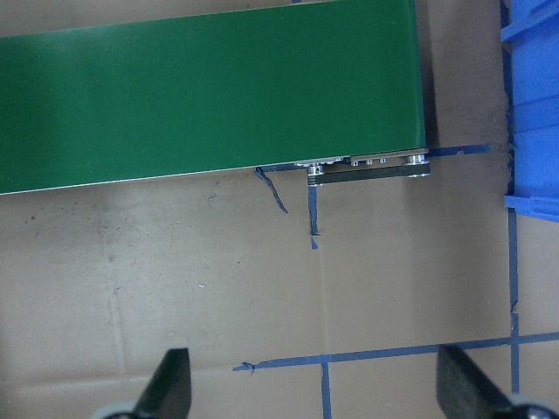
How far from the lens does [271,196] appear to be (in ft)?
1.573

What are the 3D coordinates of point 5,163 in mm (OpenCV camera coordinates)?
(-273, -46, 401)

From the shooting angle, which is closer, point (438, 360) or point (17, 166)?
point (438, 360)

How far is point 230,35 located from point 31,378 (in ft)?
1.539

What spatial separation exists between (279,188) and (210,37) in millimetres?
179

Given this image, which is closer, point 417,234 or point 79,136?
point 79,136

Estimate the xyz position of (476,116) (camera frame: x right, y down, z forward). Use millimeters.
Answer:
(227, -109, 473)

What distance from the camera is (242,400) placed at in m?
0.505

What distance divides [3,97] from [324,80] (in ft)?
1.035

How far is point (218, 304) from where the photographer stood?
0.492 m

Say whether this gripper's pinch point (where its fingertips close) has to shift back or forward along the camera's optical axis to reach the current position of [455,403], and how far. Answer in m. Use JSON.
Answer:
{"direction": "back", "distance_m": 0.031}

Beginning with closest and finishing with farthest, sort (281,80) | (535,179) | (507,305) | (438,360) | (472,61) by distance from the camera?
(438,360) < (281,80) < (535,179) < (472,61) < (507,305)

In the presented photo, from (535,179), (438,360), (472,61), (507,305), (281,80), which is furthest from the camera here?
(507,305)

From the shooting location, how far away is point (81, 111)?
398mm

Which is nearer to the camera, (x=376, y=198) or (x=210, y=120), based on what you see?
(x=210, y=120)

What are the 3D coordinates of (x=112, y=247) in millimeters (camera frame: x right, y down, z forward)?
(-201, 45, 483)

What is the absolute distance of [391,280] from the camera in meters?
0.492

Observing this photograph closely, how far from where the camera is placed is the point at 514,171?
0.479 meters

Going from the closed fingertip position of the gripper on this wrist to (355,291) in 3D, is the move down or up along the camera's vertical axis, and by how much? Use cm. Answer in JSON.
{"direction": "down", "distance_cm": 4.2}

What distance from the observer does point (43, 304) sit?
1.603 feet

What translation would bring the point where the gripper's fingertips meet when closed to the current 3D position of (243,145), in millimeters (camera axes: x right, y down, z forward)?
(-49, -121, 242)

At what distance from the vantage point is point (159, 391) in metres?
0.116

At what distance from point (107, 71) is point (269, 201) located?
0.216m

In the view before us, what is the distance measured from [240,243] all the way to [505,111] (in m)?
0.347

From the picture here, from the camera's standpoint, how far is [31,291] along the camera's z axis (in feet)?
1.597

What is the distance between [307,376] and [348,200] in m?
0.224

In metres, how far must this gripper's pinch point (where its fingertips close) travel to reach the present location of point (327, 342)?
0.358
